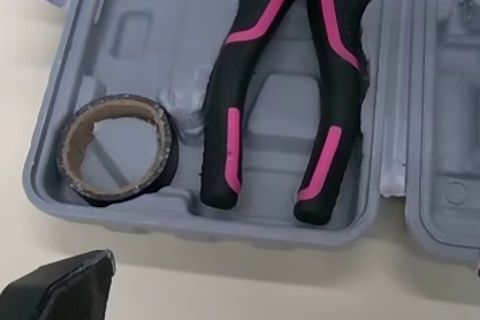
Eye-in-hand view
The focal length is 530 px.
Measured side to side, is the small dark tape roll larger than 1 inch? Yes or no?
Yes
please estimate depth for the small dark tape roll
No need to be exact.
Its depth is about 8 inches.
